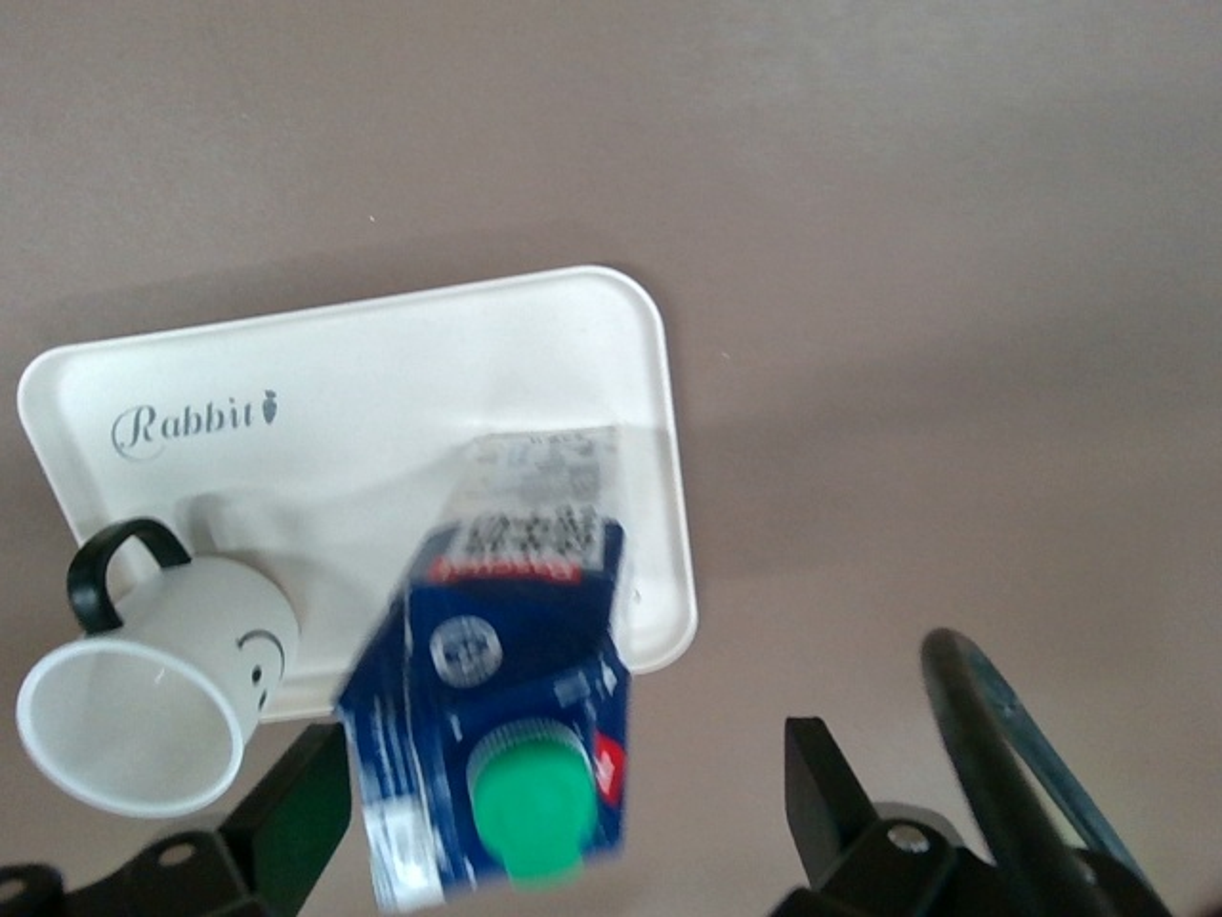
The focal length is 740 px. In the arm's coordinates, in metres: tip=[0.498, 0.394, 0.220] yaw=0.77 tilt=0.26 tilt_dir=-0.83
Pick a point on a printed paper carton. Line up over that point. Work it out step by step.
Printed paper carton: pixel (508, 726)
Going straight down, the gripper lands at: (569, 693)
Gap right in the image: about -0.014 m
Gap up in the image: about -0.002 m
Image right, in the arm's axes = (cos(yaw), sin(yaw)) = (cos(0.77), sin(0.77)) = (0.718, 0.696)
Image up, in the arm's axes = (-sin(yaw), cos(yaw)) = (-0.696, 0.718)
Move = gap right * image right + gap up * image up = -0.014 * (0.718, 0.696) + (-0.002) * (-0.696, 0.718) = (-0.009, -0.011) m
Goal = tip + move = (0.498, 0.394) + (-0.009, -0.011) = (0.489, 0.383) m
Length of the move = sqrt((-0.009)^2 + (-0.011)^2) = 0.014 m
Lined up to begin with (within 0.02 m)? 0.014 < 0.02, so yes
